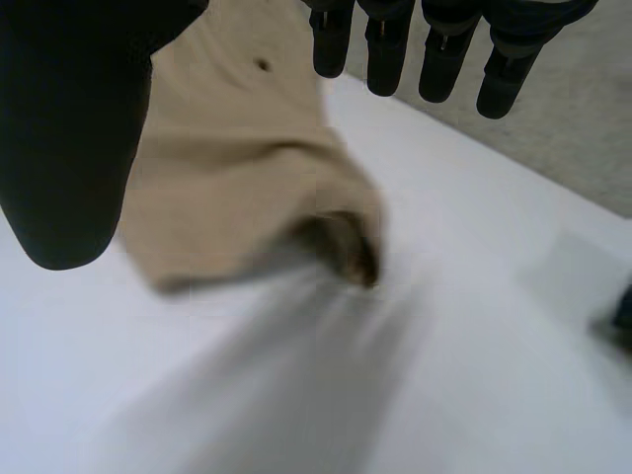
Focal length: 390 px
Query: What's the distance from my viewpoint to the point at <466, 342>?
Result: Approximately 27.7 centimeters.
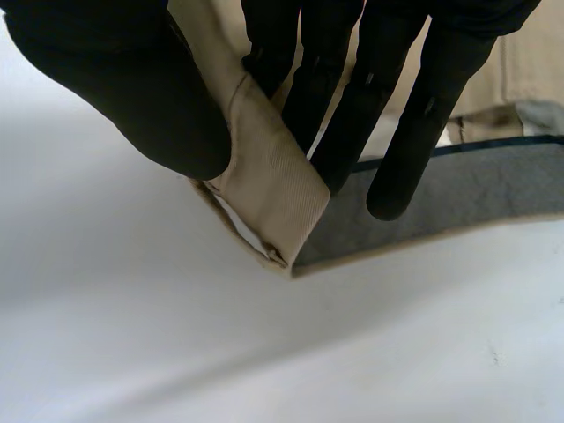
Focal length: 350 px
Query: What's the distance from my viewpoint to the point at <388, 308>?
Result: Approximately 19.1 centimeters.
